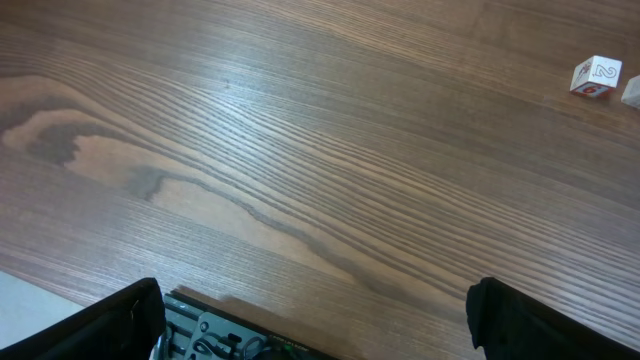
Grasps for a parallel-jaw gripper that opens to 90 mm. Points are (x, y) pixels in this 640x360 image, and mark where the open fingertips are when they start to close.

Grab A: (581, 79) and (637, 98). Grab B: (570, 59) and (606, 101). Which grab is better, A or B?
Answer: B

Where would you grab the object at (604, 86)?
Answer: [[555, 73], [622, 87]]

